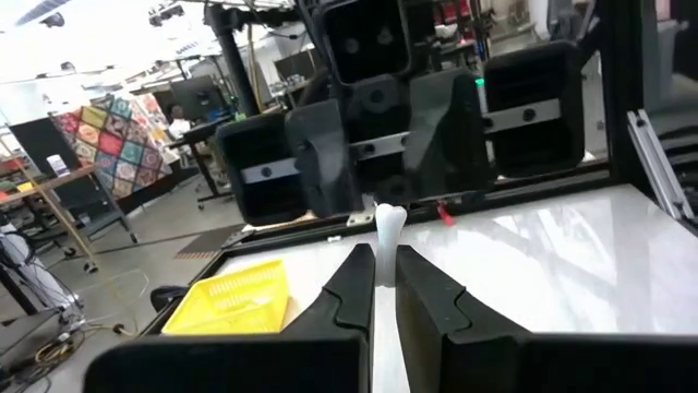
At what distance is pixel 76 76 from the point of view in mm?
4713

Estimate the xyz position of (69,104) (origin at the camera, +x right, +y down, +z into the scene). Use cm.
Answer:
(-377.6, -127.3, 465.8)

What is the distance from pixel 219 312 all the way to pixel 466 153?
1.641 ft

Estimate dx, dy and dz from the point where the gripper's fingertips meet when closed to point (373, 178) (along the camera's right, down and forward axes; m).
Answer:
(0.002, -0.031, 0.083)

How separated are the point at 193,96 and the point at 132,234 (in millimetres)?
1796

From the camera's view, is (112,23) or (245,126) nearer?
(245,126)

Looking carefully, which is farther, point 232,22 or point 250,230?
point 232,22

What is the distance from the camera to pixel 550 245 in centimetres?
44.6

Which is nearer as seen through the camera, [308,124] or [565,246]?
[308,124]

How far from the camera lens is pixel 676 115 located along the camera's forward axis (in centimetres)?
258.1

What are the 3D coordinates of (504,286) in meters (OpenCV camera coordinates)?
(0.177, 0.101, 0.408)

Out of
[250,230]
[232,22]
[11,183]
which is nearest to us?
[250,230]

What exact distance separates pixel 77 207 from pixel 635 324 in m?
4.753

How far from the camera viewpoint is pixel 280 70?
531.5 centimetres

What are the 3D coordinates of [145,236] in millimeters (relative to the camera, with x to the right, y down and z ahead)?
(-2490, 441, 4226)

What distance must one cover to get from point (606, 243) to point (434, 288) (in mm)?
444

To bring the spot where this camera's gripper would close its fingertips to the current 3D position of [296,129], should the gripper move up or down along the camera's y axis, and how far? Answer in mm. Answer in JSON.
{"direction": "up", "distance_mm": 54}

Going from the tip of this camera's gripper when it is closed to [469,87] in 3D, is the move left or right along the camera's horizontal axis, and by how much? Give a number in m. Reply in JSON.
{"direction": "right", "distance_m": 0.043}

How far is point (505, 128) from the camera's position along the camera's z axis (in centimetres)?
17.6

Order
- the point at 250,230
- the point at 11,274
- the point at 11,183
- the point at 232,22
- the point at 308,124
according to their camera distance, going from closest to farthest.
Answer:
the point at 308,124 < the point at 250,230 < the point at 232,22 < the point at 11,274 < the point at 11,183

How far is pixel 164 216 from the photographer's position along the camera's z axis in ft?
15.745

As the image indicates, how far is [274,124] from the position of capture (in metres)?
0.191

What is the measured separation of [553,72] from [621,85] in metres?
0.409

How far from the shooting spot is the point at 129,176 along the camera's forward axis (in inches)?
210.43

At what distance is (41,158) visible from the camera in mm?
3664

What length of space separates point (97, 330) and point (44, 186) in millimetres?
1807

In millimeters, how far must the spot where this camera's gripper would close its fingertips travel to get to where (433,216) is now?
509
